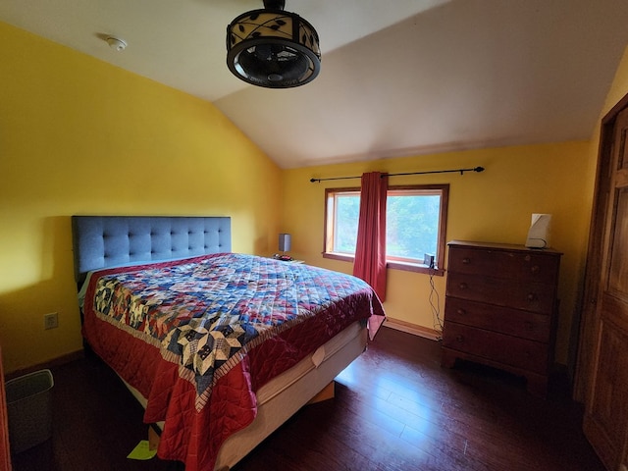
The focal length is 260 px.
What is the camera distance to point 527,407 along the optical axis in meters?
1.86

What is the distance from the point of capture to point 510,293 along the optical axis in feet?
6.81

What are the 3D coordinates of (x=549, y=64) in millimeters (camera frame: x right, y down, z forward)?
(1571, -1140, 1756)

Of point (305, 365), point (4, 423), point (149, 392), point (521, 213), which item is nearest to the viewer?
point (4, 423)

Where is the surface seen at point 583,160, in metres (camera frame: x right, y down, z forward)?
(2.25, -0.63, 2.21)

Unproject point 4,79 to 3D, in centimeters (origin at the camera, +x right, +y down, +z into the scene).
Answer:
(-220, -110, 187)

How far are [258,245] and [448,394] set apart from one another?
291 centimetres

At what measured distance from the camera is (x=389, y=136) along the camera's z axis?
285 centimetres

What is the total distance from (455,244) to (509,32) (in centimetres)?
148

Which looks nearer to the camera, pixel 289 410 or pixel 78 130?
pixel 289 410

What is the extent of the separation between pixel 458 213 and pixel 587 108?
119 centimetres

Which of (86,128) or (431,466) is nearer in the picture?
(431,466)

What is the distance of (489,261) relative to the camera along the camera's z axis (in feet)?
7.04

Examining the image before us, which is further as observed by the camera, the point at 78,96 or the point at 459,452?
the point at 78,96

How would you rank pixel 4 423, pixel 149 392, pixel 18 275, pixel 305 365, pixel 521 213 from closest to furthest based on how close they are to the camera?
1. pixel 4 423
2. pixel 149 392
3. pixel 305 365
4. pixel 18 275
5. pixel 521 213

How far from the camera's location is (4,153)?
6.18 feet

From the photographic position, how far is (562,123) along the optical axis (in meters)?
2.12

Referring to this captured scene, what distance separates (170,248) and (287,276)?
1473 millimetres

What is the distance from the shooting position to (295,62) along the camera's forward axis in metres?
1.36

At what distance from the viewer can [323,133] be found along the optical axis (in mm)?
3107

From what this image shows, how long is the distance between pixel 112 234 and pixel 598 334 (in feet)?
12.1

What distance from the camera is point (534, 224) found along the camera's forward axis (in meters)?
2.12

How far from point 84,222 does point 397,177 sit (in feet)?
10.1
